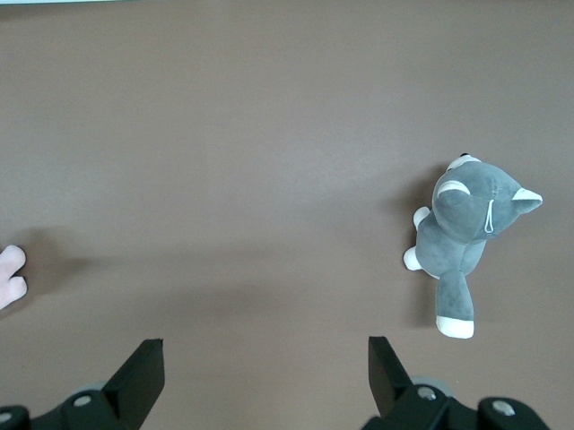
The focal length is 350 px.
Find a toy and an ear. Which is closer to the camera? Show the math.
Toy: at (13, 257), depth ≈ 58.6 cm
Ear: at (526, 201), depth ≈ 46.0 cm
Depths: 46.0 < 58.6
Closer: ear
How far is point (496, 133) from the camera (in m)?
0.61
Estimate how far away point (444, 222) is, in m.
0.50
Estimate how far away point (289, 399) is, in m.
0.63
